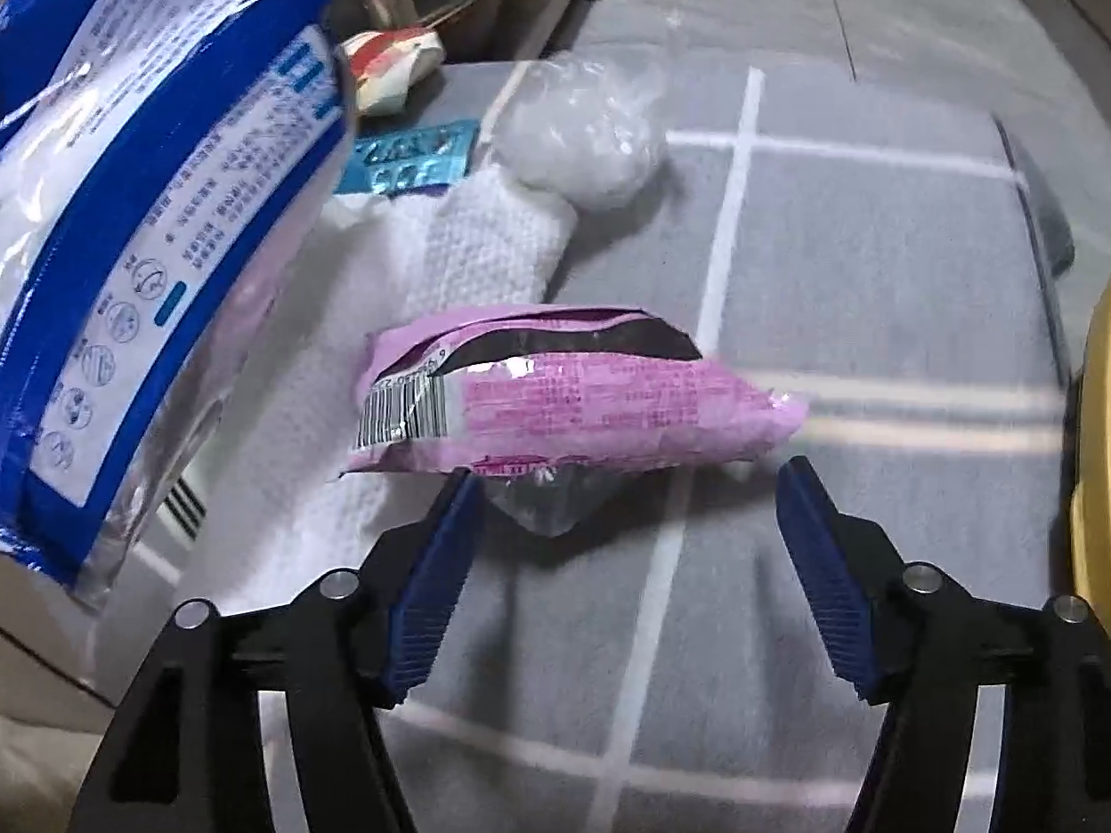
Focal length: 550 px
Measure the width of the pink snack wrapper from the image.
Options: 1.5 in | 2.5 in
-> 1.5 in
